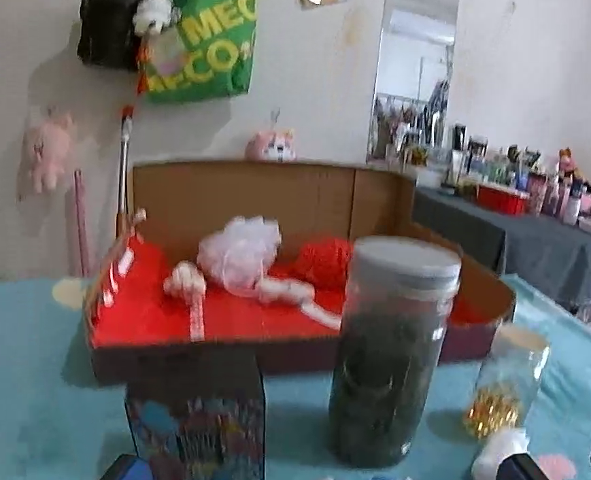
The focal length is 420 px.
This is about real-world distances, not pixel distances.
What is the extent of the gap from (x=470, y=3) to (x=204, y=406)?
1.726 metres

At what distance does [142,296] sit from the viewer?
0.383 metres

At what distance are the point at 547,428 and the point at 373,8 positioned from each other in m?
1.446

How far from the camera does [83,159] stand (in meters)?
1.253

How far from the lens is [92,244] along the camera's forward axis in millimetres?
1321

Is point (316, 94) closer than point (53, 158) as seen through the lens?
No

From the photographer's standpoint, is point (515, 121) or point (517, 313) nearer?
point (517, 313)

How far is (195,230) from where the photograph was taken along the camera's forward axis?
20.35 inches

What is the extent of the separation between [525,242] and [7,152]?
1.595 meters

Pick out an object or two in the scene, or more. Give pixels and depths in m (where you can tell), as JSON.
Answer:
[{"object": "tall dark jar", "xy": [390, 349], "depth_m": 0.196}, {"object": "white puff", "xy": [241, 251], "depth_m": 0.447}, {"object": "dark patterned box", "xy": [200, 421], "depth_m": 0.181}, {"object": "white cotton roll", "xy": [499, 451]}]

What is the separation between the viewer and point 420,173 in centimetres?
141.5

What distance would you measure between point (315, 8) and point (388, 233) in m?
1.071

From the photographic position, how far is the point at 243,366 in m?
0.203

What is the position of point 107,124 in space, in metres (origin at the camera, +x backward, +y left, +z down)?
(-1.243, 0.610, -0.405)

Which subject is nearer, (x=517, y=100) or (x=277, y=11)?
(x=277, y=11)

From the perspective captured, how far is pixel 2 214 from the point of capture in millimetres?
1232

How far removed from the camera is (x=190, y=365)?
0.655 ft

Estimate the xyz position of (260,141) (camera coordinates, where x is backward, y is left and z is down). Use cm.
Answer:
(-132.3, 11.4, -32.3)
